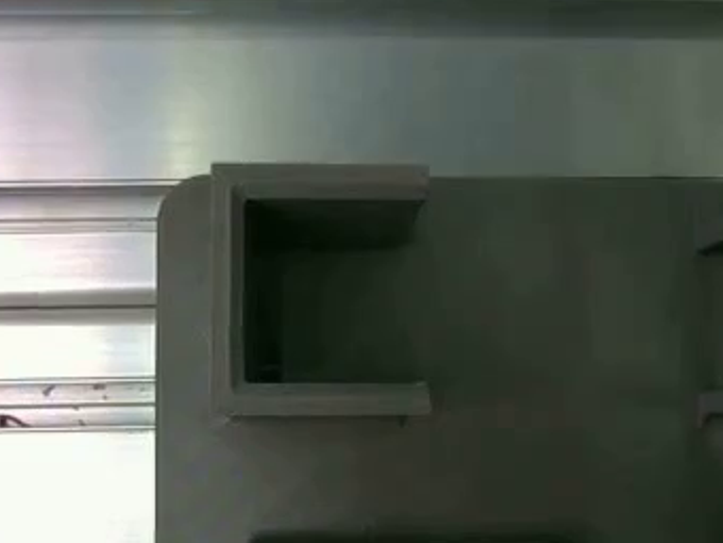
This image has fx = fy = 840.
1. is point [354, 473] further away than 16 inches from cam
Nope.
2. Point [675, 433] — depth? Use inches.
That's 6.5 inches.
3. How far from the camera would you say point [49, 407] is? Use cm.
16.7 centimetres.
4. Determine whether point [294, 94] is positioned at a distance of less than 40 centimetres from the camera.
Yep.
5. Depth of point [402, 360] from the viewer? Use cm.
Estimated at 16.5 centimetres.
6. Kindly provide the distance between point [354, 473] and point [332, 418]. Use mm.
My estimate is 12 millimetres.
